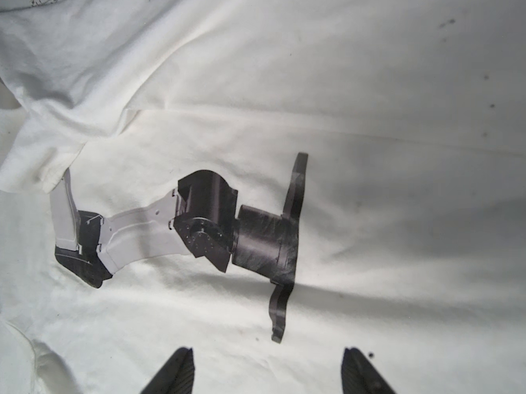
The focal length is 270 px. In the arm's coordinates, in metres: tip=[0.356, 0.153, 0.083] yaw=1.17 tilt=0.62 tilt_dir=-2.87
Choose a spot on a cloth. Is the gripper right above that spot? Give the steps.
Cloth: at (464, 102)
Going straight down, the gripper lands at: (313, 301)
Offset right in the image ≈ 0.074 m
Offset up in the image ≈ 0.100 m
Image right, in the arm's axes = (cos(yaw), sin(yaw)) = (cos(1.17), sin(1.17)) = (0.390, 0.921)
Image up, in the arm's axes = (-sin(yaw), cos(yaw)) = (-0.921, 0.390)
Move = offset right × image right + offset up × image up = 0.074 × (0.390, 0.921) + 0.100 × (-0.921, 0.390) = (-0.063, 0.107) m
Goal = tip + move = (0.356, 0.153) + (-0.063, 0.107) = (0.293, 0.260) m
Length of the move = √((-0.063)² + 0.107²) = 0.124 m
Lined up (within 0.02 m)? 0.124 ≥ 0.02, so no
